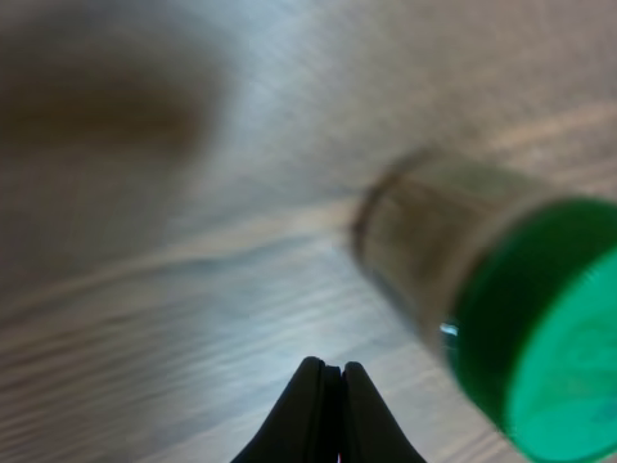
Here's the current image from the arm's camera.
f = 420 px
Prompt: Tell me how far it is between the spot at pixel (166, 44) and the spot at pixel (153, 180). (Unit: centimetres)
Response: about 4.0 centimeters

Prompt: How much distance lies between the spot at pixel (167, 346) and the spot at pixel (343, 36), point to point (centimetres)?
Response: about 12.3 centimeters

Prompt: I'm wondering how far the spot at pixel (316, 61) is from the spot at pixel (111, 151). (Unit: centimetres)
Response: about 6.9 centimeters

